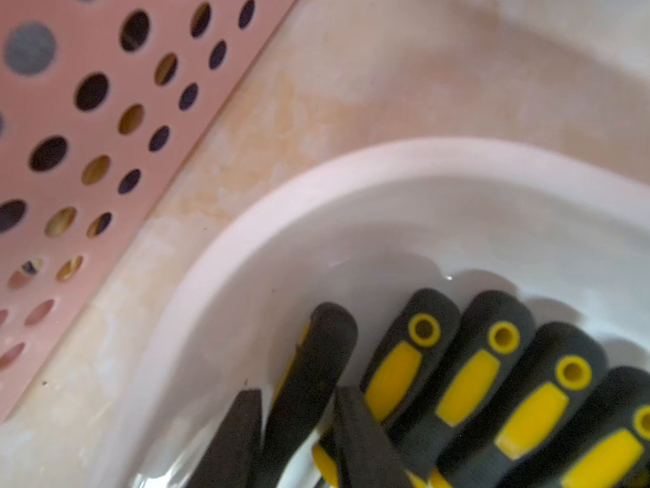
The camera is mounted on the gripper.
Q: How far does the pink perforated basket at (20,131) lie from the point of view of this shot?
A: 2.2 in
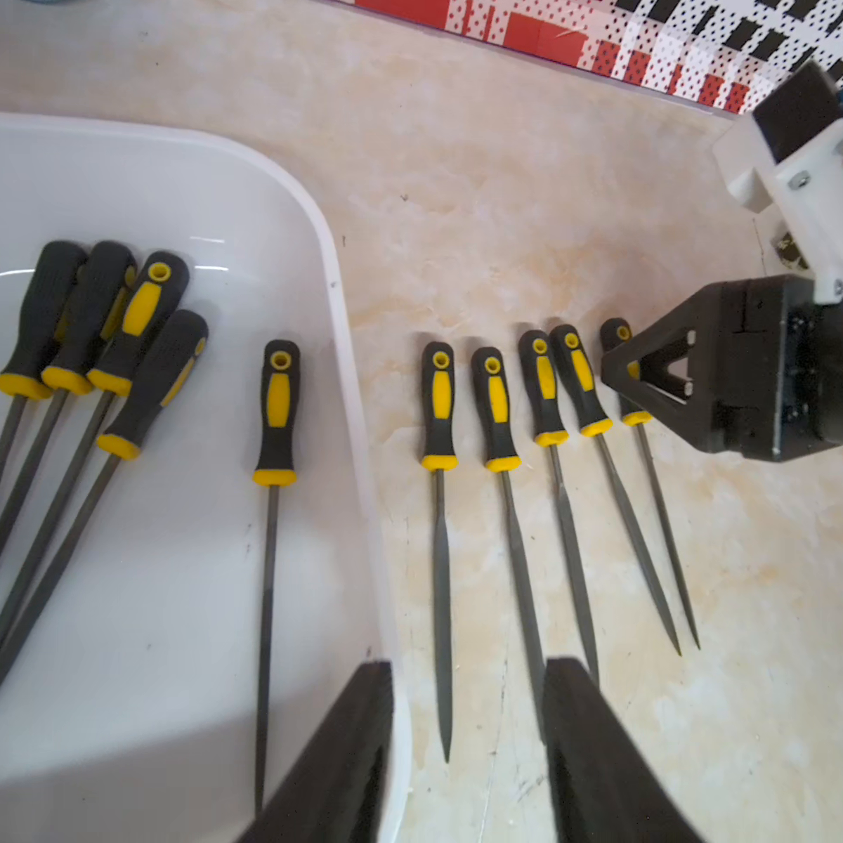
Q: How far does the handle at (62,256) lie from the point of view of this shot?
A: 7.6 in
